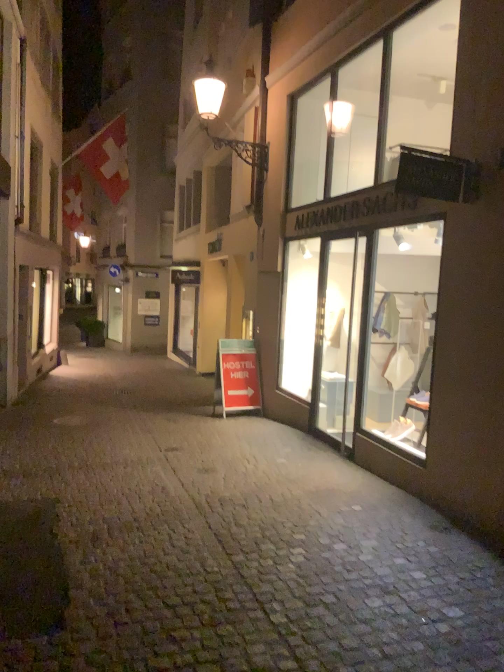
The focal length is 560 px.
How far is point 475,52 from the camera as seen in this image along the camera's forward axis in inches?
169

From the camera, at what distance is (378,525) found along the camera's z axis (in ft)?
14.0

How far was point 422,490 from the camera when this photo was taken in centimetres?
484

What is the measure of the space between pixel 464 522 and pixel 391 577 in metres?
1.17

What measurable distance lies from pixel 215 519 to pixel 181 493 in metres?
0.66

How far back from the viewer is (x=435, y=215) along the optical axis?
4.77m

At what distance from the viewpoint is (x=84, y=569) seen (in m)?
3.36

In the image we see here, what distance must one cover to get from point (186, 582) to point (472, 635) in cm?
155

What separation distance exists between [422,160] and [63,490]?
3.93 metres

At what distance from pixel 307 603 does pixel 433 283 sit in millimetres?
2803

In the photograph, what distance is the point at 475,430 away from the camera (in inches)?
169

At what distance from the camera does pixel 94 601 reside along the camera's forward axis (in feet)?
9.88

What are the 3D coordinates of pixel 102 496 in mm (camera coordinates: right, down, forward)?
(-1233, 1389, 4664)

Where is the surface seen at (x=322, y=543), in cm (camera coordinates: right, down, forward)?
(50, 149, 390)

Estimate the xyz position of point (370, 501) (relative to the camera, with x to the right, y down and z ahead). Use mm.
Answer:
(1019, 1478, 4809)

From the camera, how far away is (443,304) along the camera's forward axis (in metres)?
4.57

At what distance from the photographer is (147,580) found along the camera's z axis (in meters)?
3.27
